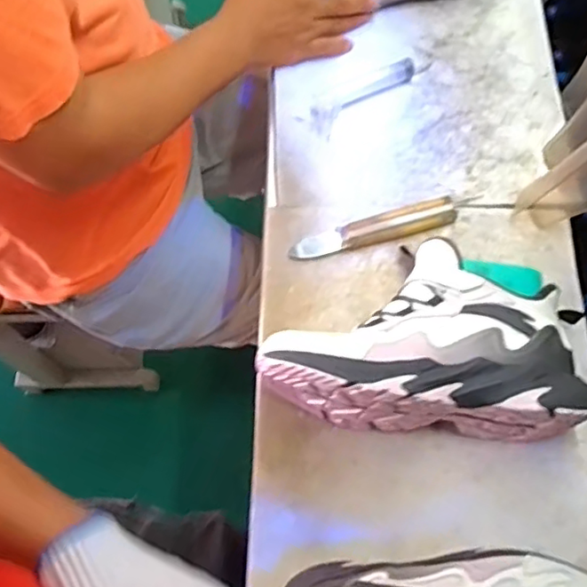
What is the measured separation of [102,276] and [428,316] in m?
0.407

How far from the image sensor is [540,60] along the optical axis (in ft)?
2.194

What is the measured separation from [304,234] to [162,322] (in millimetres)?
288

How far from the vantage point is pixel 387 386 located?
1.386 ft

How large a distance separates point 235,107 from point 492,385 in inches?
23.43

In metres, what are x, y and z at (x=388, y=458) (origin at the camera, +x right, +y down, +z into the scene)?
(0.080, 0.140, 0.505)

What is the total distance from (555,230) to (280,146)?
28.5cm

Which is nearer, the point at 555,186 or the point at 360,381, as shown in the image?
the point at 360,381

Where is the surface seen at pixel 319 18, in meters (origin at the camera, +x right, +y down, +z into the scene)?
(0.027, -0.294, 0.638)

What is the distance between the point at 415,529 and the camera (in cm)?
49.0

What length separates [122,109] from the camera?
51.4 cm

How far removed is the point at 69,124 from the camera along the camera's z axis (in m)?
0.473

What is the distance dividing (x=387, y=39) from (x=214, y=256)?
0.334 m

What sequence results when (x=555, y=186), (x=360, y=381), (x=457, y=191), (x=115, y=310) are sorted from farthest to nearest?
(x=115, y=310) → (x=457, y=191) → (x=555, y=186) → (x=360, y=381)

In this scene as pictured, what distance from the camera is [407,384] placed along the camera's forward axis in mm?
427

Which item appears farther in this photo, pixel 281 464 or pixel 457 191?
pixel 457 191

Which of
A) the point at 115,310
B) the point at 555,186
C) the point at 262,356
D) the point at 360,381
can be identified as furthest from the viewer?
the point at 115,310

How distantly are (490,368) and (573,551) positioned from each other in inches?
6.85

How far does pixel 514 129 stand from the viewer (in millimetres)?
635

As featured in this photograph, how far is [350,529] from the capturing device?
1.607 feet

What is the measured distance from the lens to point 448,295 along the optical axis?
49.9 cm

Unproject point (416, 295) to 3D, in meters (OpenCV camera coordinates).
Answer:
(0.103, 0.002, 0.509)

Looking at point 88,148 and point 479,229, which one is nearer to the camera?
point 88,148
